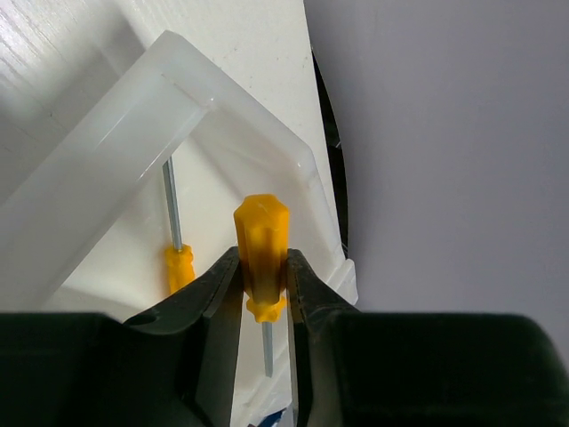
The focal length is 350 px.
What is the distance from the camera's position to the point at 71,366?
0.113 feet

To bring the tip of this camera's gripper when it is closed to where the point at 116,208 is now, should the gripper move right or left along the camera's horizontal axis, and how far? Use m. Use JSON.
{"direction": "left", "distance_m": 0.050}

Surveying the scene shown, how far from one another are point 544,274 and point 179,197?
0.318 meters

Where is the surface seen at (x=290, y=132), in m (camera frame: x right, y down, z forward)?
(0.005, -0.032, 0.134)

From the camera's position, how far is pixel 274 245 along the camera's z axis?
0.115 meters

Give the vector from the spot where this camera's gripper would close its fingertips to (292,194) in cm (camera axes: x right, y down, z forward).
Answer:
(1.2, -2.7, 1.5)

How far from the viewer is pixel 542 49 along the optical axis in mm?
179

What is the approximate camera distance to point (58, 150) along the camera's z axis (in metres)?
0.110

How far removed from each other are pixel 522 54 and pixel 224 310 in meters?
0.205

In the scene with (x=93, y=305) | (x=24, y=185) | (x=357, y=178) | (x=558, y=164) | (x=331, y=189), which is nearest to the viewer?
(x=24, y=185)

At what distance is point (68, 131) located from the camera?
13.7cm

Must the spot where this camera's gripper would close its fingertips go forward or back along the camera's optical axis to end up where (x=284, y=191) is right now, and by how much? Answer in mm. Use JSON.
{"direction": "forward", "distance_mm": 21}

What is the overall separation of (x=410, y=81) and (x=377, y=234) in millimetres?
262

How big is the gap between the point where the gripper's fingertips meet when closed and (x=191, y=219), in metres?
0.086

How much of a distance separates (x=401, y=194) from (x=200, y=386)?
326 mm

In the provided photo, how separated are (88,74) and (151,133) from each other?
0.041 m

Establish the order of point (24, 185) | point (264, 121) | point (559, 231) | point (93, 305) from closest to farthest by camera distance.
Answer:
point (24, 185), point (264, 121), point (93, 305), point (559, 231)

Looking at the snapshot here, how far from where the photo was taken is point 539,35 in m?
0.175

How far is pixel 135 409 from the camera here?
4.9cm

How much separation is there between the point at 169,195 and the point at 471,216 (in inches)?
10.38

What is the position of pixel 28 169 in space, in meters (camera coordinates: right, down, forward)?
(-0.095, -0.018, 0.132)

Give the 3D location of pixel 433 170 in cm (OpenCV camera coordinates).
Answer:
(13.4, -4.0, 29.9)

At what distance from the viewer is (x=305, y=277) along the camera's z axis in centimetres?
10.6

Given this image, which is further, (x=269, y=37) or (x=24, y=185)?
(x=269, y=37)

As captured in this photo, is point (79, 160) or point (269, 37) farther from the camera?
point (269, 37)

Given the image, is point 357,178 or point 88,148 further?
point 357,178

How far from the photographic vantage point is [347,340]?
39 millimetres
